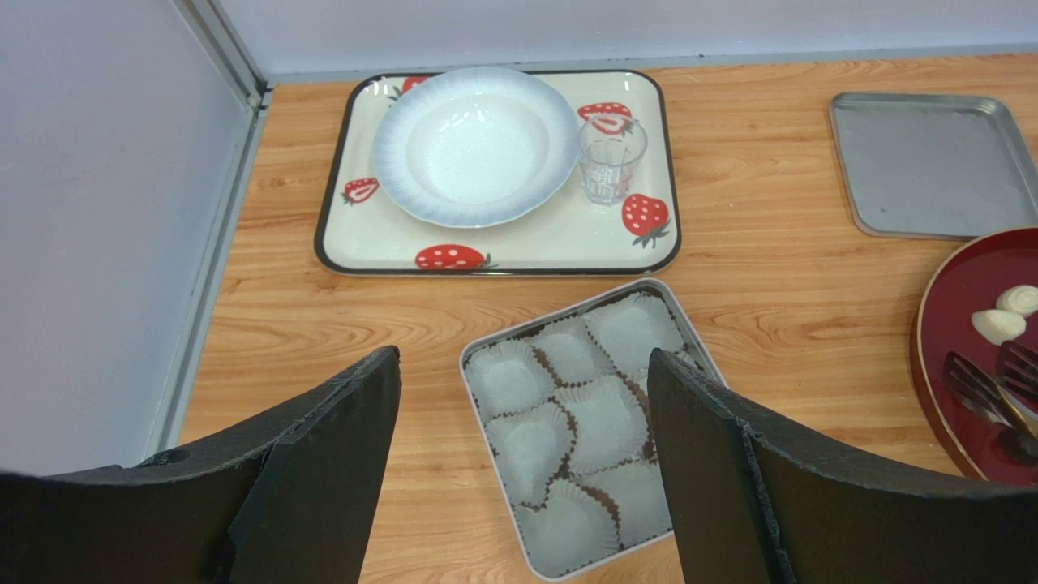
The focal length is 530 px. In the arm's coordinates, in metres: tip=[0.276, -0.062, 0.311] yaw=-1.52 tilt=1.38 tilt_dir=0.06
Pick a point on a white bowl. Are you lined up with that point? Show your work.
White bowl: at (475, 146)
Spot straight below the gripper: (539, 500)
Gap right in the image ≈ -0.067 m
Gap up in the image ≈ 0.352 m
Image right, in the arm's axes = (cos(yaw), sin(yaw)) = (cos(-1.52), sin(-1.52)) = (0.051, -0.999)
Image up, in the arm's axes = (-sin(yaw), cos(yaw)) = (0.999, 0.051)
Move = gap right · image right + gap up · image up = -0.067 · (0.051, -0.999) + 0.352 · (0.999, 0.051) = (0.348, 0.085) m
Goal = tip + move = (0.276, -0.062) + (0.348, 0.085) = (0.624, 0.023) m
Length of the move = √(0.348² + 0.085²) = 0.358 m
Lined up (within 0.02 m)? 0.358 ≥ 0.02, so no
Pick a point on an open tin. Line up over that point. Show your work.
Open tin: at (466, 366)
Spot straight below the gripper: (539, 500)
Gap right in the image ≈ -0.059 m
Gap up in the image ≈ 0.102 m
Image right, in the arm's axes = (cos(yaw), sin(yaw)) = (cos(-1.52), sin(-1.52)) = (0.051, -0.999)
Image up, in the arm's axes = (-sin(yaw), cos(yaw)) = (0.999, 0.051)
Move = gap right · image right + gap up · image up = -0.059 · (0.051, -0.999) + 0.102 · (0.999, 0.051) = (0.099, 0.064) m
Goal = tip + move = (0.276, -0.062) + (0.099, 0.064) = (0.375, 0.002) m
Length of the move = √(0.099² + 0.064²) = 0.118 m
Already lined up (within 0.02 m)? 0.118 ≥ 0.02, so no
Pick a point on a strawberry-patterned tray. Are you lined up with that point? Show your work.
Strawberry-patterned tray: at (353, 231)
Spot straight below the gripper: (539, 500)
Gap right in the image ≈ -0.188 m
Gap up in the image ≈ 0.256 m
Image right, in the arm's axes = (cos(yaw), sin(yaw)) = (cos(-1.52), sin(-1.52)) = (0.051, -0.999)
Image up, in the arm's axes = (-sin(yaw), cos(yaw)) = (0.999, 0.051)
Move = gap right · image right + gap up · image up = -0.188 · (0.051, -0.999) + 0.256 · (0.999, 0.051) = (0.246, 0.201) m
Goal = tip + move = (0.276, -0.062) + (0.246, 0.201) = (0.522, 0.139) m
Length of the move = √(0.246² + 0.201²) = 0.318 m
Lined up (within 0.02 m)? 0.318 ≥ 0.02, so no
